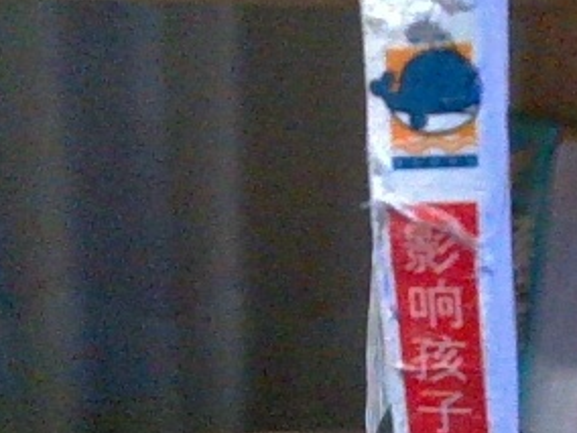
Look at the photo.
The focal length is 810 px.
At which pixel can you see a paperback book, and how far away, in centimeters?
(439,379), 6.1cm
